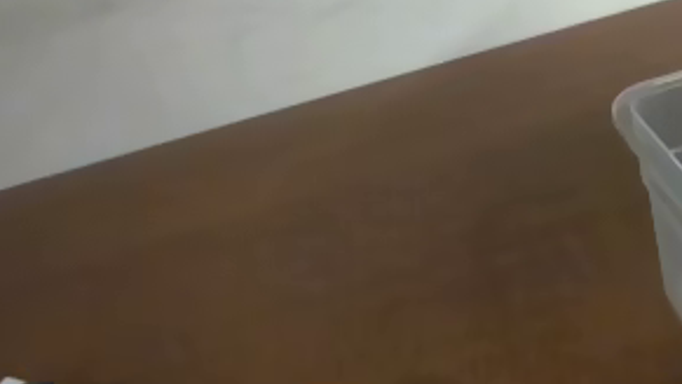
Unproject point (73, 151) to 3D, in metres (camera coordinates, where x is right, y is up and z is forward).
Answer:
(-0.213, 0.034, 0.651)

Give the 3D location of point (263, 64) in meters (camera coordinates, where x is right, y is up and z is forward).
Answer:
(-0.060, 0.103, 0.619)

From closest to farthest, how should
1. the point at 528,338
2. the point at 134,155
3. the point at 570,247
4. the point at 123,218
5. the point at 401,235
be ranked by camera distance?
1. the point at 528,338
2. the point at 570,247
3. the point at 401,235
4. the point at 123,218
5. the point at 134,155

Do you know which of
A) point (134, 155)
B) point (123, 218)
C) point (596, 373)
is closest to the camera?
point (596, 373)

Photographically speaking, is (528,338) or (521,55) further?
(521,55)

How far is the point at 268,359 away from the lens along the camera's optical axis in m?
0.390

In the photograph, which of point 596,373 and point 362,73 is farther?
point 362,73

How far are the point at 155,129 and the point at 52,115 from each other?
0.078 m

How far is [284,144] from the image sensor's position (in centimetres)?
58.5

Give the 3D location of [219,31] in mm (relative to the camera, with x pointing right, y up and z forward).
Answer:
(-92, 126, 605)

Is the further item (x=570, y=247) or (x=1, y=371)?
(x=1, y=371)

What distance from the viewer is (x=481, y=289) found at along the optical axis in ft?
1.252

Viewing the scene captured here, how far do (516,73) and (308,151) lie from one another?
16.8 centimetres

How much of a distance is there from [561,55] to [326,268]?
0.876ft

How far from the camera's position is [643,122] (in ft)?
0.893

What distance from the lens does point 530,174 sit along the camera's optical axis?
1.476 feet

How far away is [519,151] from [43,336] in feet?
0.992

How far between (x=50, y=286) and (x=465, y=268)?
27.2 cm

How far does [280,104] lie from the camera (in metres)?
0.638

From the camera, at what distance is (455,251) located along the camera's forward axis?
41.3 cm

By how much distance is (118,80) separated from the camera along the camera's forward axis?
2.040 feet

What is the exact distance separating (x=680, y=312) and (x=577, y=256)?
2.70 inches

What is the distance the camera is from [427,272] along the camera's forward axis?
40.5 cm
